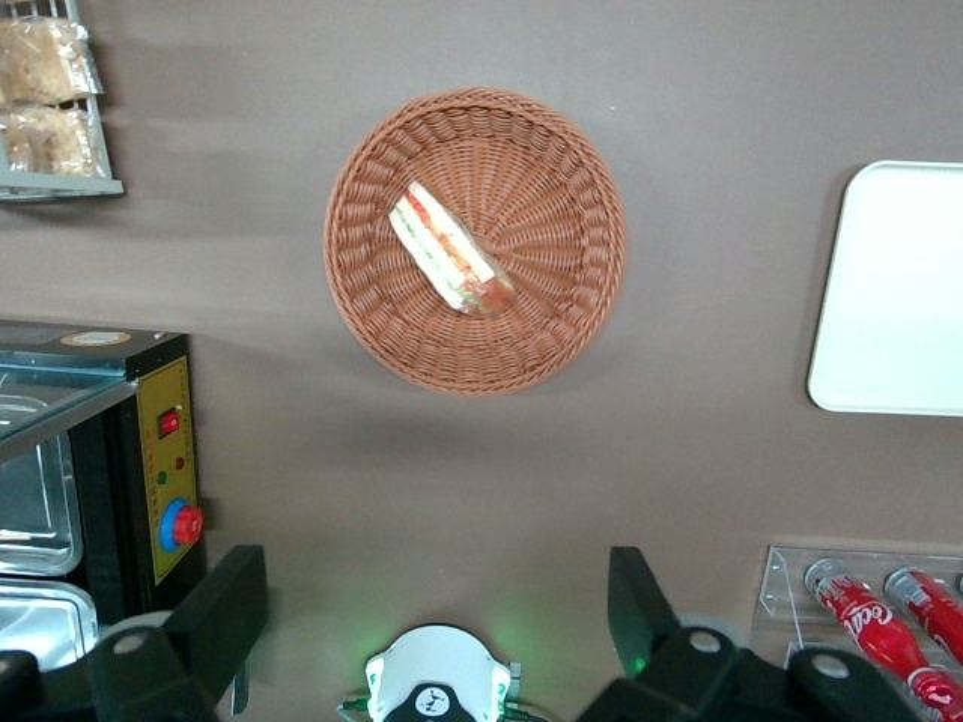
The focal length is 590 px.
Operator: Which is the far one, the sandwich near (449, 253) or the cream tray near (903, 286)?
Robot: the cream tray
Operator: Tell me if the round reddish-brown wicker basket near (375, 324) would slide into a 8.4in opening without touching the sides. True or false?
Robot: false
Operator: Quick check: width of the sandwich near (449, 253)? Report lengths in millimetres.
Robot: 53mm
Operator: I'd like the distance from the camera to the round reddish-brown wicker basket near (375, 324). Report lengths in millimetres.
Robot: 606mm
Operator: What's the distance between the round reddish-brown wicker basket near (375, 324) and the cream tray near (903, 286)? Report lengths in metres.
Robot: 0.562m
